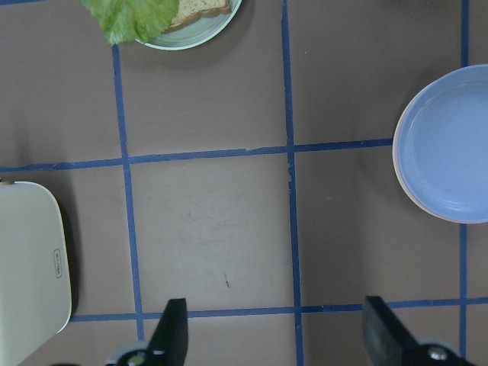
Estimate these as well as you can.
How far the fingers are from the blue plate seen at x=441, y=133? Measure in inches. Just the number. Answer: 17.0
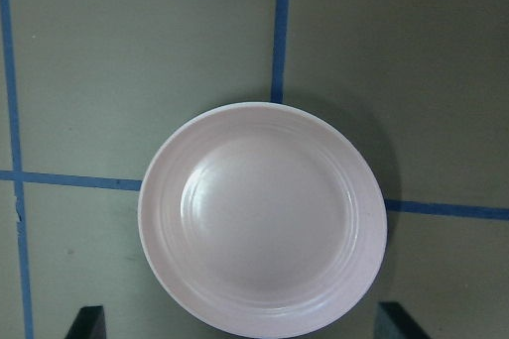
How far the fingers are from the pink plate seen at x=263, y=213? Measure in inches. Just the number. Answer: 9.8
